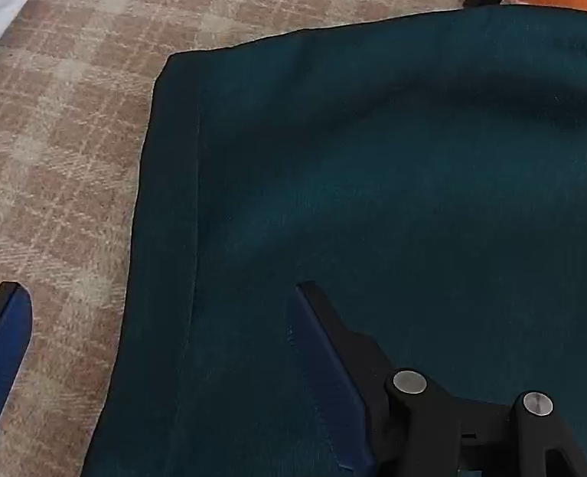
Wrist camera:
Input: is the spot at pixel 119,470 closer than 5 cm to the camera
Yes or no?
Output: no
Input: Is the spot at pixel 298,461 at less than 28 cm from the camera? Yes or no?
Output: yes
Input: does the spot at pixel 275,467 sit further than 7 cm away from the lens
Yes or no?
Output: yes
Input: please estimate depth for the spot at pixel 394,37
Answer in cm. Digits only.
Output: 16.6
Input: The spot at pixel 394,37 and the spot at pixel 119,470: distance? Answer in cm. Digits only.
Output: 17.3
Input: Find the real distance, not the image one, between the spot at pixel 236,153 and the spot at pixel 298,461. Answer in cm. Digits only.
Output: 9.7
